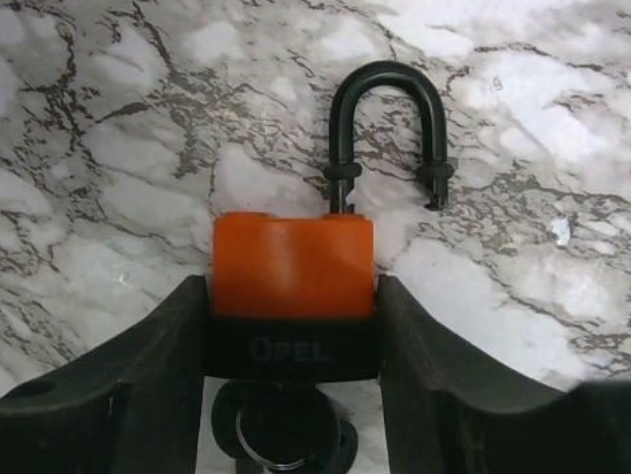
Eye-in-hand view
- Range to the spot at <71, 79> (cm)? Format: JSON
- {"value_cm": 14.8}
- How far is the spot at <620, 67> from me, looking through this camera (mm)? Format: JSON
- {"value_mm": 146}
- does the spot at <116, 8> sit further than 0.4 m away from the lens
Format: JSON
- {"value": false}
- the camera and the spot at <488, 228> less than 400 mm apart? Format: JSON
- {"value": true}
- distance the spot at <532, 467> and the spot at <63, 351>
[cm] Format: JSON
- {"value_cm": 14.6}
